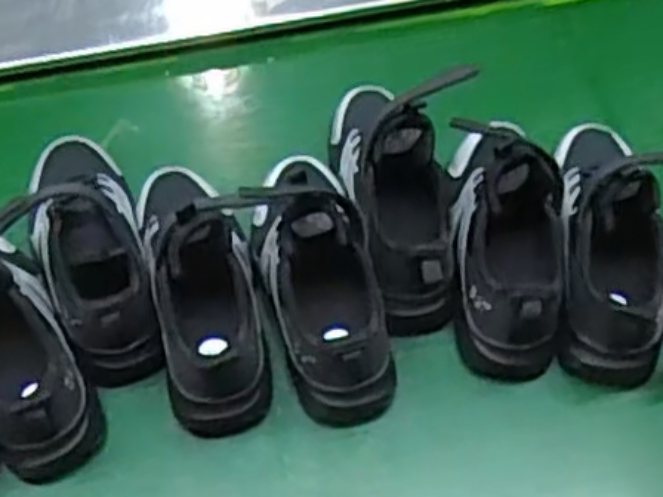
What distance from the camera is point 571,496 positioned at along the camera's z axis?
2.126ft

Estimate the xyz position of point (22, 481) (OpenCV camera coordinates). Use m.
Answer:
(-0.215, 0.162, 0.656)

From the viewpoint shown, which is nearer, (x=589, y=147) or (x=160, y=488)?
(x=160, y=488)

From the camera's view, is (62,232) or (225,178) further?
(225,178)

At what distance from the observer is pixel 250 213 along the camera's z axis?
751 millimetres

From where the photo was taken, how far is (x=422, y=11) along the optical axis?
88.6 centimetres

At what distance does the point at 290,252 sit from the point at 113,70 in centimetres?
32.4

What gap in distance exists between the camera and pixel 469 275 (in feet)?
2.229

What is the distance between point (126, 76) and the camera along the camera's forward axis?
2.832 feet

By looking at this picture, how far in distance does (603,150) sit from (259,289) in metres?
0.298

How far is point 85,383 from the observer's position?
0.667 metres

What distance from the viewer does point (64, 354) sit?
0.641 m

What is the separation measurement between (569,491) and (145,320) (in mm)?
323

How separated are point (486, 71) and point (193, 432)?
442 millimetres

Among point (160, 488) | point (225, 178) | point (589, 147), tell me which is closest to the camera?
point (160, 488)

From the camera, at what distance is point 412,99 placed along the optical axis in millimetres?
664

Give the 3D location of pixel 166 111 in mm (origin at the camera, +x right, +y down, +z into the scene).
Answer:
(-152, -126, 867)

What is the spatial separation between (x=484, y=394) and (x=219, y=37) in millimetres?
415

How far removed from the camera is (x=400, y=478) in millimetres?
646

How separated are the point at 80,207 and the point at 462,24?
0.412 meters

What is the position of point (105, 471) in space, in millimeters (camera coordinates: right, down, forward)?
(-157, 155, 656)

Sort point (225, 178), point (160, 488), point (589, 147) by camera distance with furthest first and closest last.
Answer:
1. point (225, 178)
2. point (589, 147)
3. point (160, 488)
